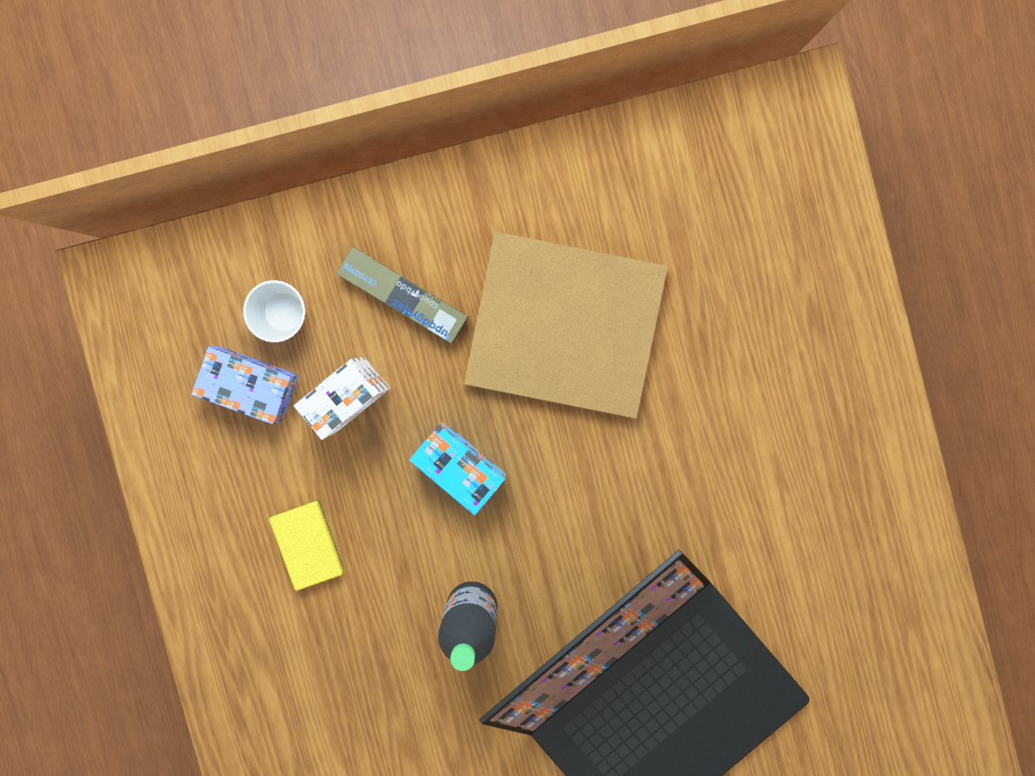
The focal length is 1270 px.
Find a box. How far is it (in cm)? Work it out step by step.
Position in the image: (341, 397)
Edges: (327, 379), (356, 415)
Span in the image = √((356 − 327)² + (415 − 379)²) = 46 px
Real span ≈ 6.3 cm
Distance from the camera = focal length × real span ÷ span in the image = 1270 × 6.3 ÷ 46 = 173.9 cm
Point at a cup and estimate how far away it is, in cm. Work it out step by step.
Position in the image: (273, 311)
Edges: (273, 280), (273, 341)
Span in the image = 341 − 280 = 61 px
Real span ≈ 8.7 cm
Distance from the camera = focal length × real span ÷ span in the image = 1270 × 8.7 ÷ 61 = 181.1 cm
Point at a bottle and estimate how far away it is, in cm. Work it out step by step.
Position in the image: (468, 624)
Edges: (441, 623), (495, 629)
Span in the image = √((495 − 441)² + (629 − 623)²) = 54 px
Real span ≈ 7.2 cm
Distance from the camera = focal length × real span ÷ span in the image = 1270 × 7.2 ÷ 54 = 169.3 cm
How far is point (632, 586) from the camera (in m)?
1.88
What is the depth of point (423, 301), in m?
1.82
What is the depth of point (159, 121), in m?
2.54
